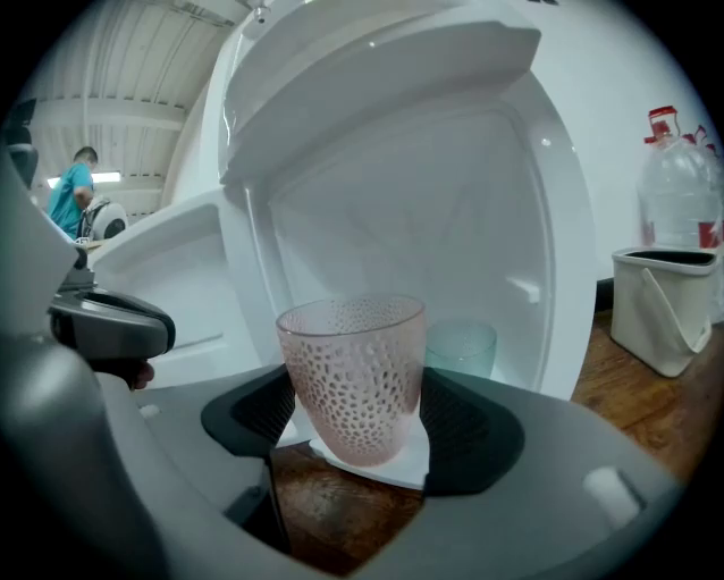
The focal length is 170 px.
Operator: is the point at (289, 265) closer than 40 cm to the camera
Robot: yes
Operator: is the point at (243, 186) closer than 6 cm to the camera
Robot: no
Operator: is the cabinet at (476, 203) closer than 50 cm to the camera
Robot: yes
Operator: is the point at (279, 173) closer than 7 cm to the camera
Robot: no
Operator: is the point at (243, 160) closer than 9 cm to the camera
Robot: no
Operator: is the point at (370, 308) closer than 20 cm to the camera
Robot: yes
